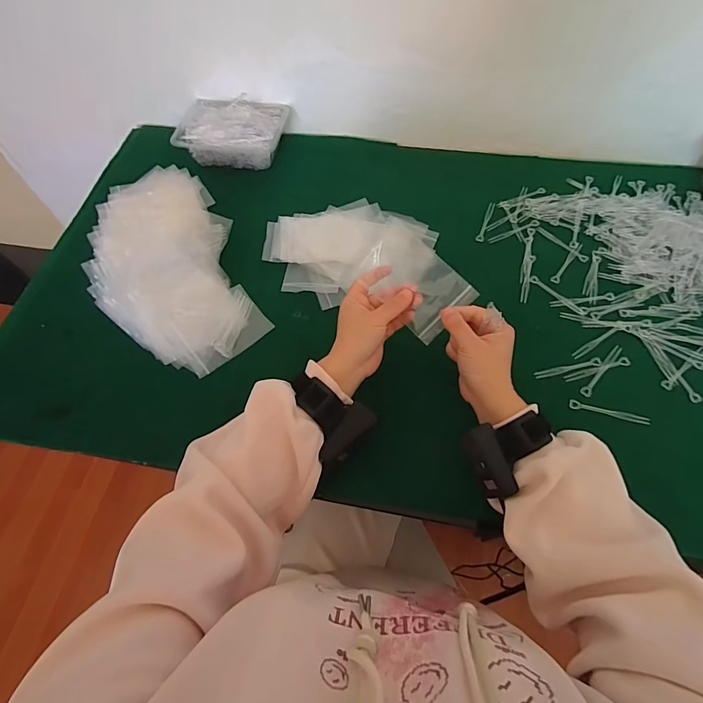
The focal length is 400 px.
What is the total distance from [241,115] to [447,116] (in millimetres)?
340

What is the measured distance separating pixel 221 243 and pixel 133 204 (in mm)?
132

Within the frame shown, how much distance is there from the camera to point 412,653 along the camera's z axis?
27.8 cm

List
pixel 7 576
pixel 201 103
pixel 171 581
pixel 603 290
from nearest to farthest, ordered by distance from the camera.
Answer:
pixel 171 581, pixel 603 290, pixel 201 103, pixel 7 576

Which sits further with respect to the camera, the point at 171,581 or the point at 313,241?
the point at 313,241

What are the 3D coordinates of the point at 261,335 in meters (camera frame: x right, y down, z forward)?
(-0.121, -0.021, 0.535)

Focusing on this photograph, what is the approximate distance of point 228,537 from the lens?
1.101 ft

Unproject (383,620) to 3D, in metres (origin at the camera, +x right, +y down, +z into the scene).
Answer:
(0.025, 0.211, 0.307)

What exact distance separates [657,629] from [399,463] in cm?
29.7

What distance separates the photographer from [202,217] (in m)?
0.58

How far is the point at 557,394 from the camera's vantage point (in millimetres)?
482

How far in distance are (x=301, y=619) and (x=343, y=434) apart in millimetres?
168

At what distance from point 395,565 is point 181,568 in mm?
394

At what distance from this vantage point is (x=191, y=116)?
699mm

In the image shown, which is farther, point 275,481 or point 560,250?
point 560,250

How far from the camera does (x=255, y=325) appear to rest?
0.54m

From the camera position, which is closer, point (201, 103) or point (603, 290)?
point (603, 290)

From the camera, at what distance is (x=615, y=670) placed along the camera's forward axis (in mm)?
287

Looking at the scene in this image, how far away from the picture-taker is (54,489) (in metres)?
1.14

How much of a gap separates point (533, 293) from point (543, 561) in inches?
13.59

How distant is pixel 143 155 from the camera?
2.300ft

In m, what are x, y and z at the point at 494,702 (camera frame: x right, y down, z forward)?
(0.083, 0.204, 0.227)

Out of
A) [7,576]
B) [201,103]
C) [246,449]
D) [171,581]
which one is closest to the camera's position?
[171,581]
